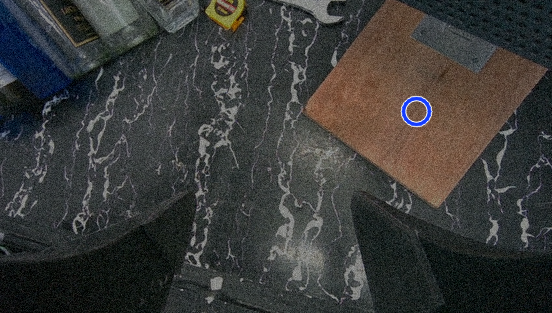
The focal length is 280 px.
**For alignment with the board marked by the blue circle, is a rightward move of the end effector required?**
Yes.

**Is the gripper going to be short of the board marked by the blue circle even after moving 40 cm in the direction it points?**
No.

